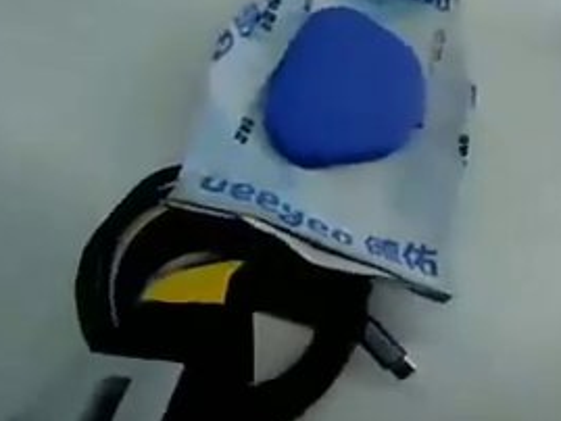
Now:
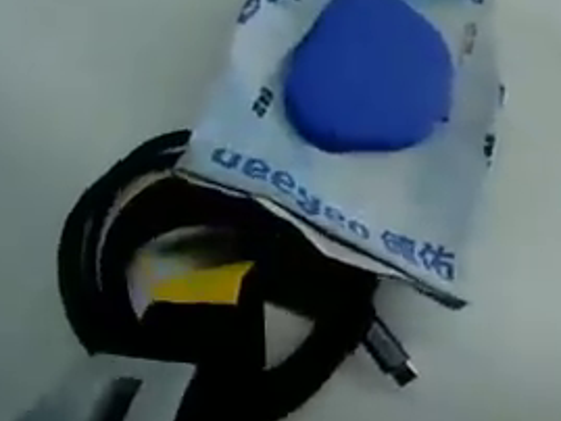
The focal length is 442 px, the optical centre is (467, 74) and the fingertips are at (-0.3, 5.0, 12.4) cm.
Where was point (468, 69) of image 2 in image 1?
[438, 76]
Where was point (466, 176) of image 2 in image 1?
[443, 177]
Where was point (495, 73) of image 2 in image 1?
[465, 76]
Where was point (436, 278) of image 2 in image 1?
[420, 274]
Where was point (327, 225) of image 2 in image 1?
[310, 234]
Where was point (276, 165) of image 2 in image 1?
[261, 187]
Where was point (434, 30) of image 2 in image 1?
[403, 42]
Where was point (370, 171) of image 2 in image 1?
[350, 183]
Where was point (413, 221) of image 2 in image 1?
[396, 225]
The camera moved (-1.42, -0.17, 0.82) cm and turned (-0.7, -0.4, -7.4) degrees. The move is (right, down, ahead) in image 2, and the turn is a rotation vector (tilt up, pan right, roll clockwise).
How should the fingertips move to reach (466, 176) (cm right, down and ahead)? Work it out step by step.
Same point in image 1: (443, 177)
Lens distortion: small
Without the rotation = (443, 177) rotated by (0.7, 0.4, 7.4) degrees = (433, 168)
Shift in x = 433 - 466 = -33 px
Pixels from centre = 433 - 467 = -34 px
Depth = (focal length * move right - pixels from centre * move ahead) / shift = (442 * (-1.42) - (-34) * 0.82) / (-33) = (-627.64 - (-27.88)) / (-33) = -599.76 / (-33) = 18.2 cm
Right of the camera = (x - centre x) * depth / focal length = (466 - 467) * 18.2 / 442 = 0.0 cm
Down from the camera = (y - centre y) * depth / focal length = (176 - 74) * 18.2 / 442 = 4.2 cm
Offset = (right, down, depth) - fingertips = (0.0, 4.2, 18.2) - (-0.3, 5.0, 12.4) = (0.3, -0.8, 5.8) cm
Would the fingertips close on that exact spot? no
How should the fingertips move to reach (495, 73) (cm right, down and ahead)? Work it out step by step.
Same point in image 1: (465, 76)
Lens distortion: small
Without the rotation = (465, 76) rotated by (0.7, 0.4, 7.4) degrees = (468, 71)
Shift in x = 468 - 495 = -27 px
Pixels from centre = 468 - 467 = 1 px
Depth = (focal length * move right - pixels from centre * move ahead) / shift = (442 * (-1.42) - 1 * 0.82) / (-27) = (-627.64 - 0.82) / (-27) = -628.46 / (-27) = 23.3 cm
Right of the camera = (x - centre x) * depth / focal length = (495 - 467) * 23.3 / 442 = 1.5 cm
Down from the camera = (y - centre y) * depth / focal length = (73 - 74) * 23.3 / 442 = -0.1 cm
Offset = (right, down, depth) - fingertips = (1.5, -0.1, 23.3) - (-0.3, 5.0, 12.4) = (1.8, -5.1, 10.9) cm
Would the fingertips close on that exact spot? no
